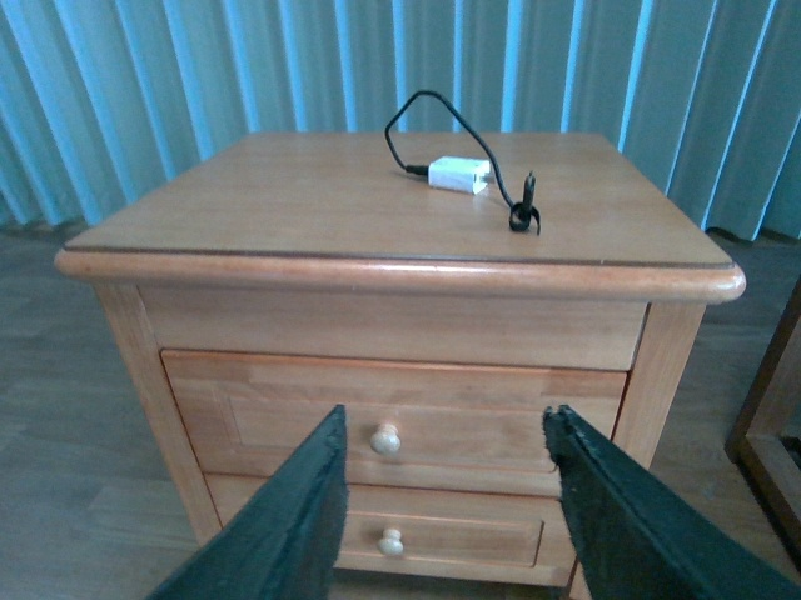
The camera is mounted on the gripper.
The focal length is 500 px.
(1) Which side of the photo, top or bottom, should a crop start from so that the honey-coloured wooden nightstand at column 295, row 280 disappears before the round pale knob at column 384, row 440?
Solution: top
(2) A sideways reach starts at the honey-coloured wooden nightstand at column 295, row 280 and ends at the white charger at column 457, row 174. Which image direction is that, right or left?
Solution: right
